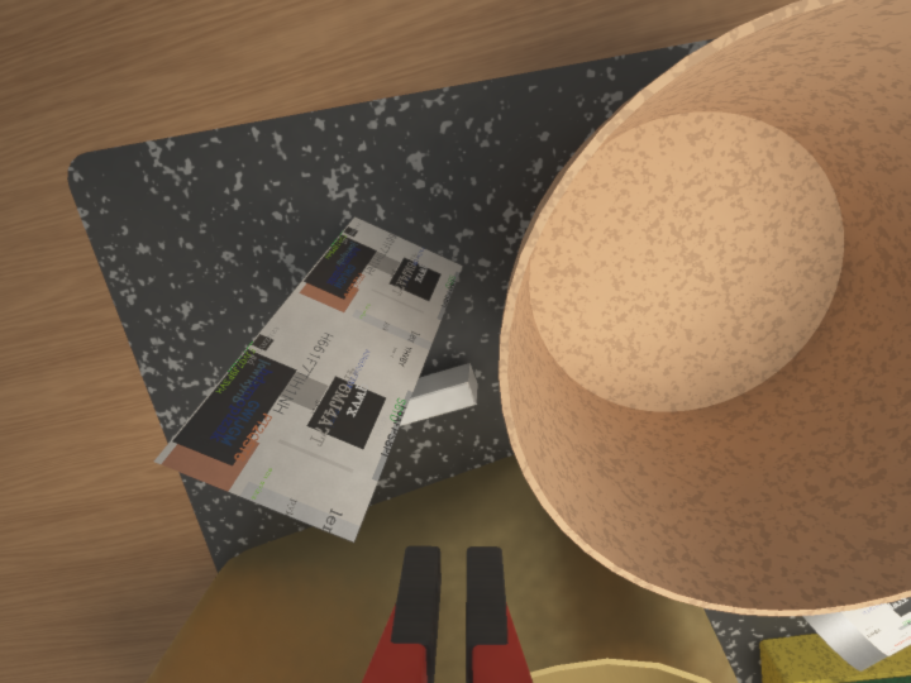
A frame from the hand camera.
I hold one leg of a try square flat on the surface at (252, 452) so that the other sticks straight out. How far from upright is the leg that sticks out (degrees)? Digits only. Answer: 68
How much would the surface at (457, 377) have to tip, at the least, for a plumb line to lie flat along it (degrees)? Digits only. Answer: 0
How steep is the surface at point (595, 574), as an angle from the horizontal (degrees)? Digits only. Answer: 90
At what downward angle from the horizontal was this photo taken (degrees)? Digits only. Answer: 70
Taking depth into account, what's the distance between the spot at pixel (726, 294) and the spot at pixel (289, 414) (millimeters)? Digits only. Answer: 211
